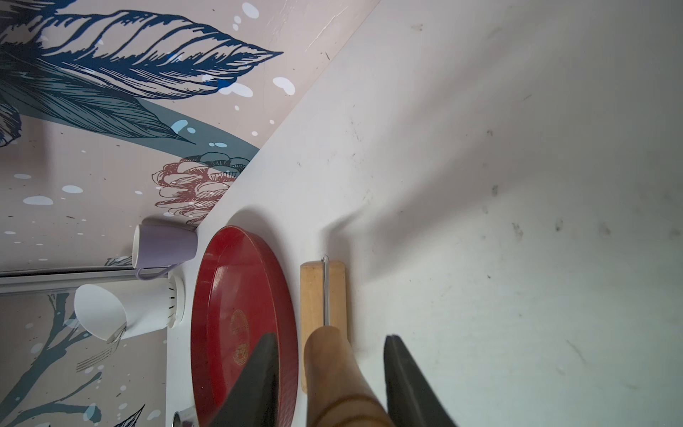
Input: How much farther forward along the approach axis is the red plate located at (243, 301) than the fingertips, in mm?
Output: around 196 mm
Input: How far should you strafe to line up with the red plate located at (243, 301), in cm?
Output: left: 14.9 cm
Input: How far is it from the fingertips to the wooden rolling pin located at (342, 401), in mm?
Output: around 23 mm
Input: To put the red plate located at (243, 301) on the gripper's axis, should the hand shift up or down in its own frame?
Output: down
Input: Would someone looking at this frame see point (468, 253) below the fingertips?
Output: no
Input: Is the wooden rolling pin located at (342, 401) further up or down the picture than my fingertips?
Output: down
